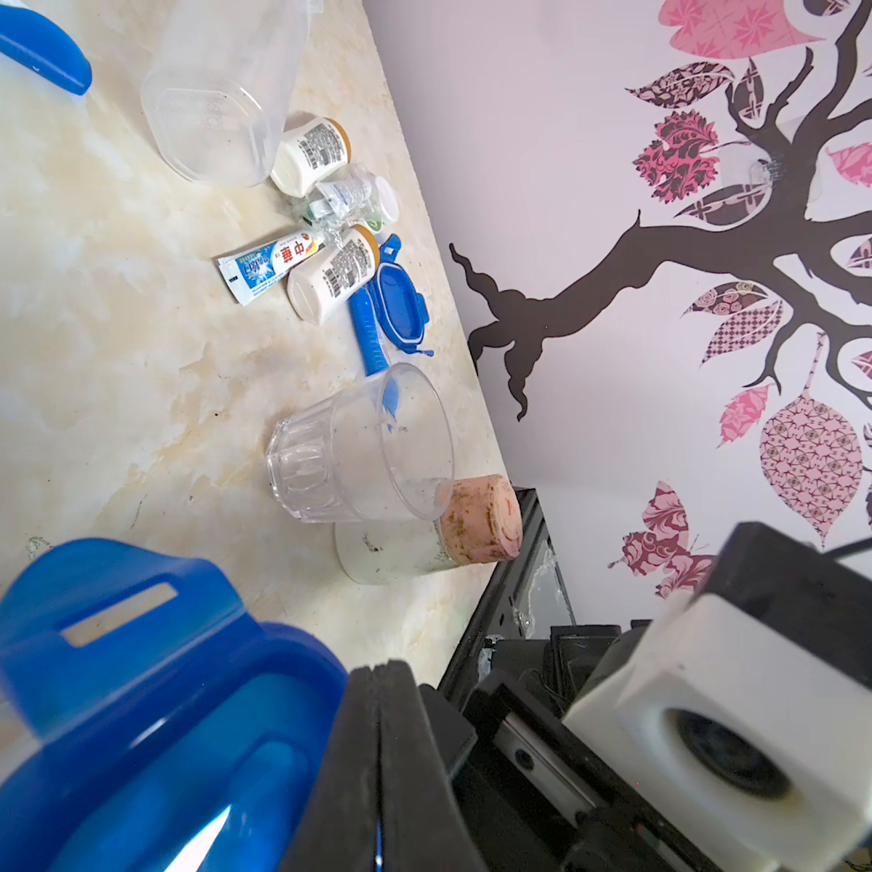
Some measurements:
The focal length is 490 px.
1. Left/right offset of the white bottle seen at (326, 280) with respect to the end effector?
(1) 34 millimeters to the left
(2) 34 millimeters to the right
(1) 34 millimeters to the left
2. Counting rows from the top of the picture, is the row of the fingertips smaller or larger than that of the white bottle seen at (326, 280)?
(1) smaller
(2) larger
(2) larger
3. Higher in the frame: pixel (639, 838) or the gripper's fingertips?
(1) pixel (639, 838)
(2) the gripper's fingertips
(2) the gripper's fingertips
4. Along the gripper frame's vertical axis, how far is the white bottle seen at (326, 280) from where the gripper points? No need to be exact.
12 millimeters up
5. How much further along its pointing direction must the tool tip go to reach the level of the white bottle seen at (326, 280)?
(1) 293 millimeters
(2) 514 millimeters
(1) 293 millimeters
